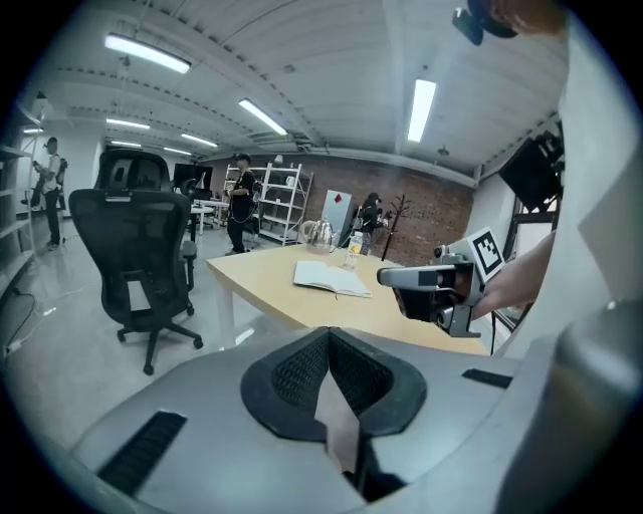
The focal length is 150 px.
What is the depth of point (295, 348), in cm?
7.4
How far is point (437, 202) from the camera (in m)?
2.831
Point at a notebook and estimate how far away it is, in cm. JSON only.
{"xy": [332, 278], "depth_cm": 57.5}
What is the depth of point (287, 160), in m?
3.998
